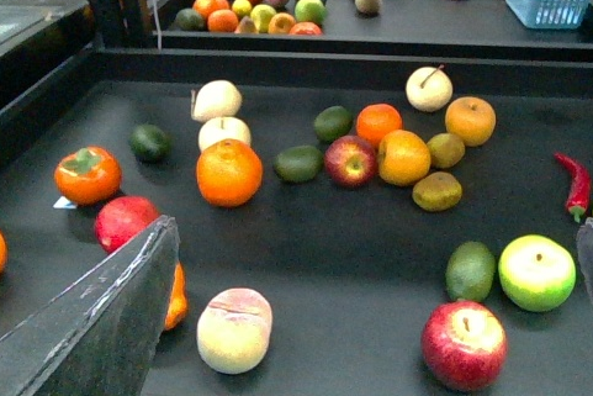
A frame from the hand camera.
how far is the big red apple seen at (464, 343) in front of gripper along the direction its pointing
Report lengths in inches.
9.1 in
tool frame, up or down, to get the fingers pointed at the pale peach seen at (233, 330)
Down
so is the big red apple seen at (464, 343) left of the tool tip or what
No
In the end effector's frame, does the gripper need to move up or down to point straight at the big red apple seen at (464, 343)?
Down
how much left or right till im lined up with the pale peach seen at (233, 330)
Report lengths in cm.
11.0 cm left
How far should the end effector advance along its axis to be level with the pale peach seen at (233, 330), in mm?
245 mm
